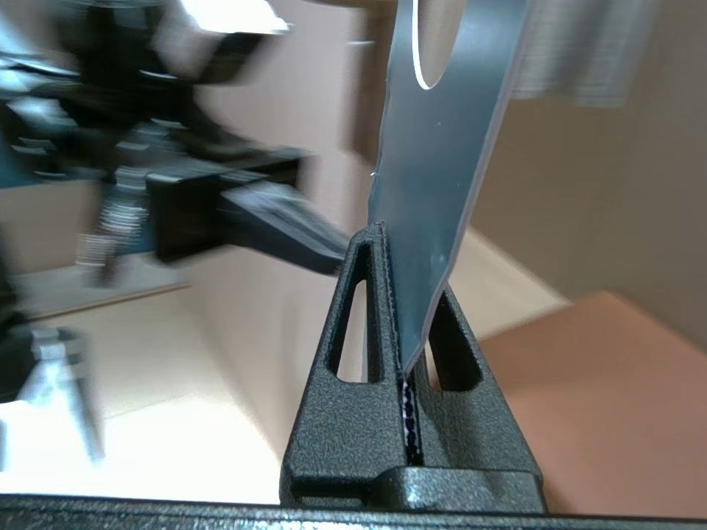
Q: Which is closer to the camera if you compare point (74, 138) and point (336, 96)?
(A) point (74, 138)
(B) point (336, 96)
A: A
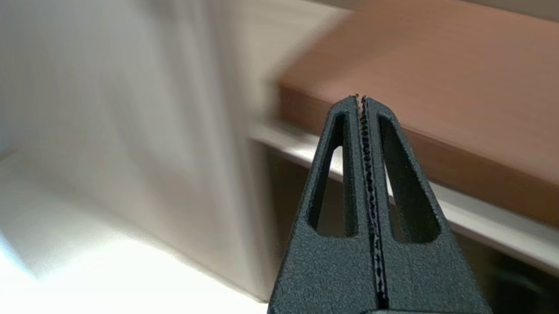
Q: Which is closer to the camera if you compare point (131, 175) and point (57, 273)?
(A) point (57, 273)
(B) point (131, 175)
A: B
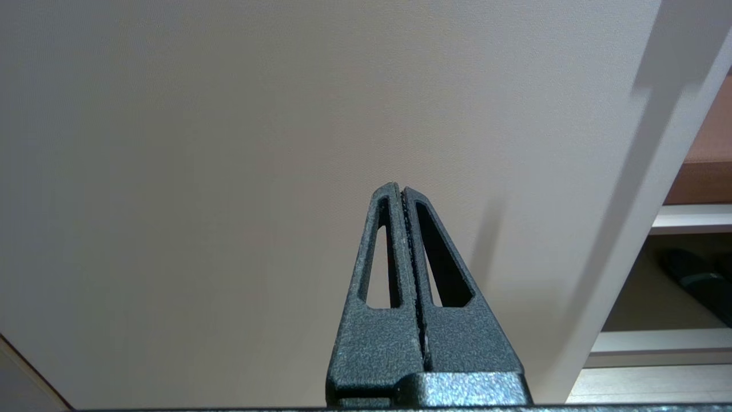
Q: Which is closer to the camera if you compare point (147, 280) and point (350, 37)?
(A) point (147, 280)
(B) point (350, 37)
A: B
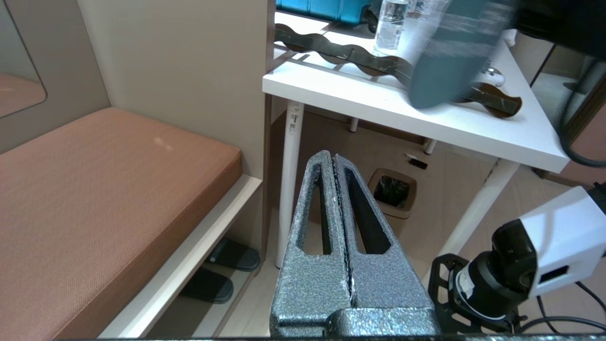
Q: Which is closer to the camera if you compare point (61, 263) and point (199, 183)?
(A) point (61, 263)
(B) point (199, 183)
A: A
